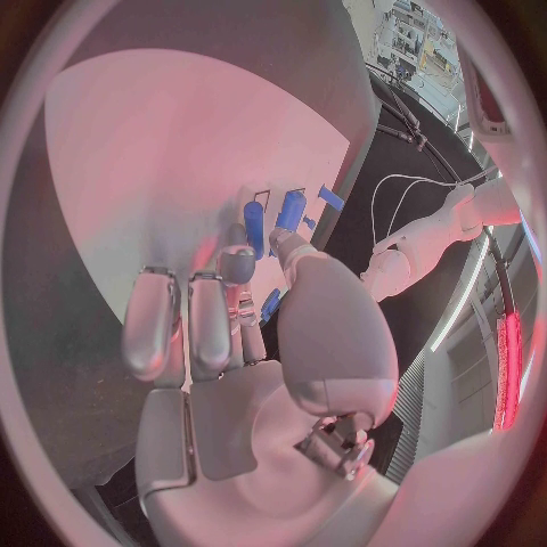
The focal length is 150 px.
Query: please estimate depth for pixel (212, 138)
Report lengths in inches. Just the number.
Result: 2.9
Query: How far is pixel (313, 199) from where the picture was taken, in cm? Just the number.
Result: 24.5
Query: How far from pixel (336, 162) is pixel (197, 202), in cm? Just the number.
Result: 26.9
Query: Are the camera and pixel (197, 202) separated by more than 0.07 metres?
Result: Yes
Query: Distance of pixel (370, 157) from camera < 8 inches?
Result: No
